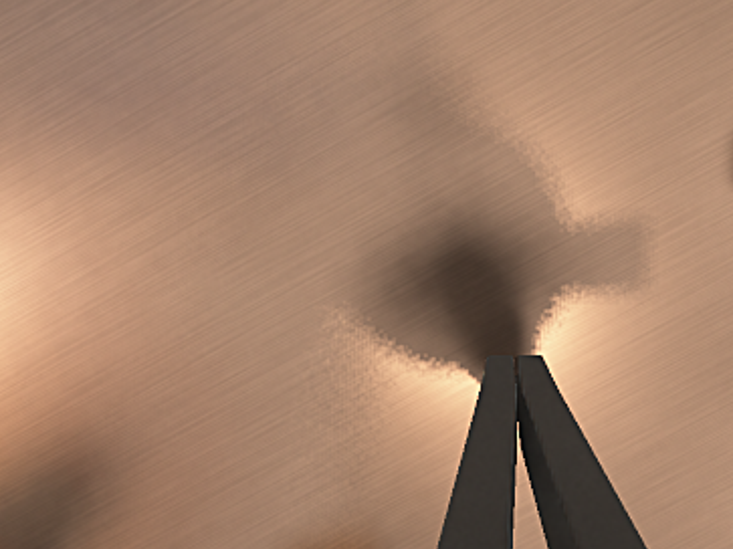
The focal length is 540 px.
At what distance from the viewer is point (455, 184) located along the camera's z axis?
162mm

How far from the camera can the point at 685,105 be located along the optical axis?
0.14 m

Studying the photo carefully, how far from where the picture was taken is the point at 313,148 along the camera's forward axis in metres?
0.16

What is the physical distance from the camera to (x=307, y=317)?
0.18m

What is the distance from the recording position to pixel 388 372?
18.3cm
